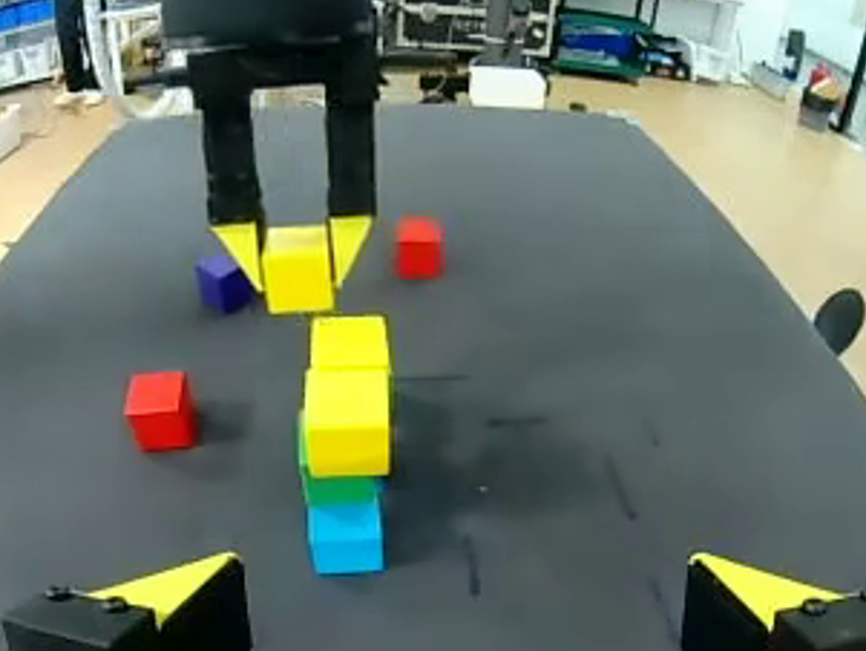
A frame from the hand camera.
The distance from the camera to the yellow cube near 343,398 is 8.5 inches.
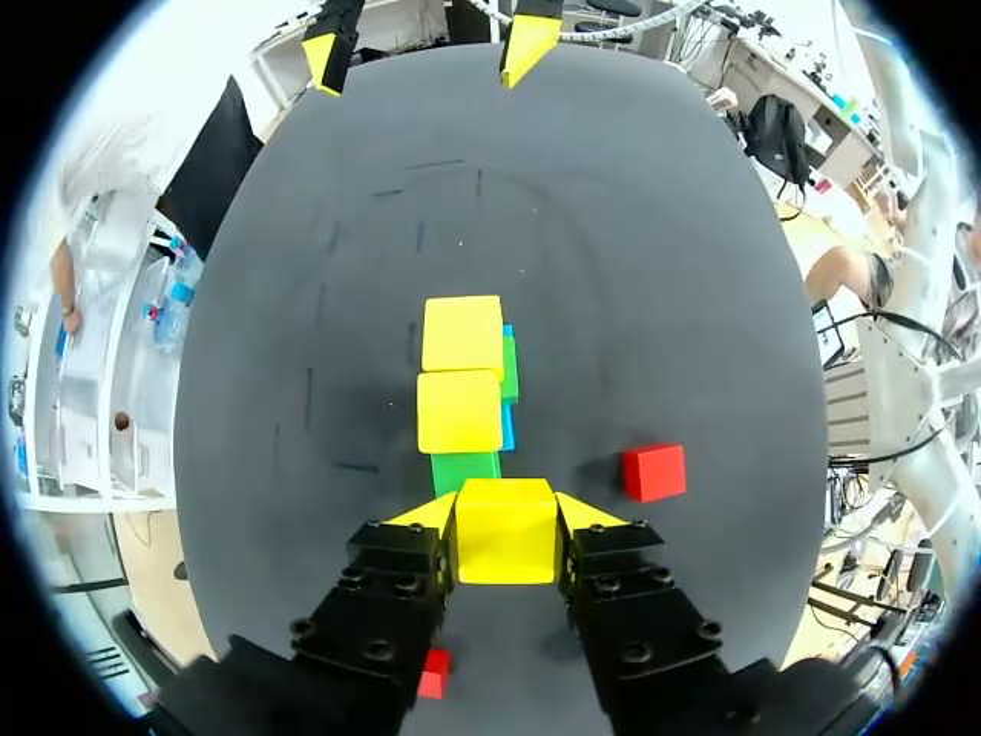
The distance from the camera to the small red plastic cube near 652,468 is 6.6 inches.
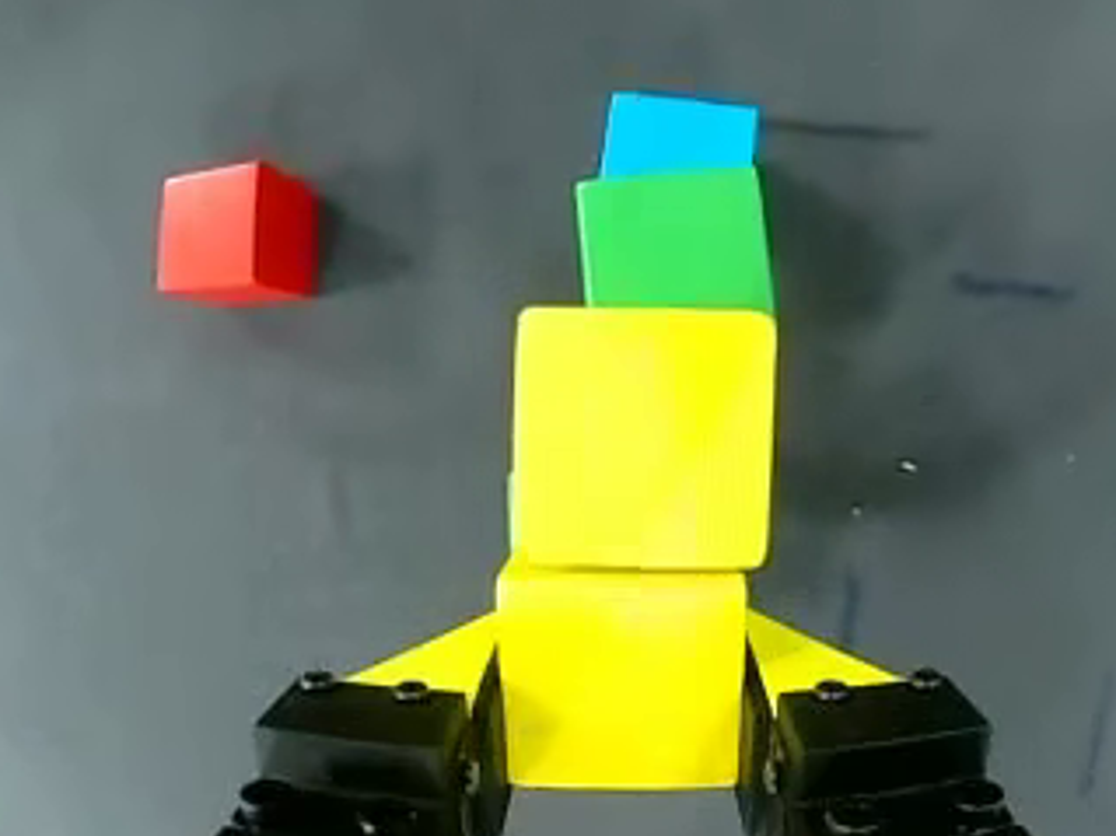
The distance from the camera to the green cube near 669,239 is 4.4 inches.
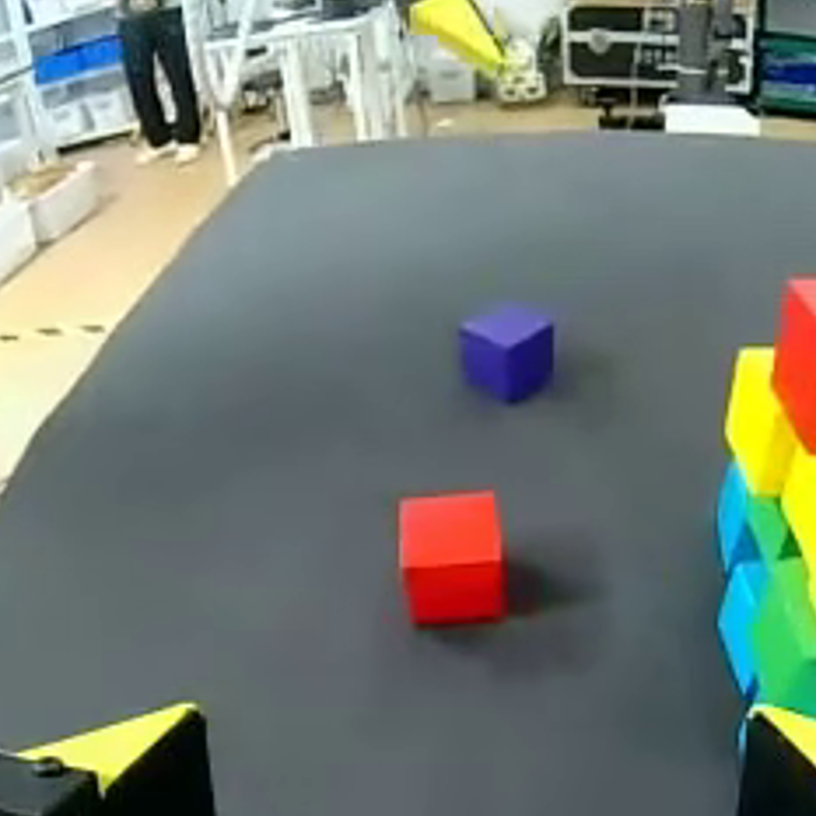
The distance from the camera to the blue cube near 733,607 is 8.5 inches.
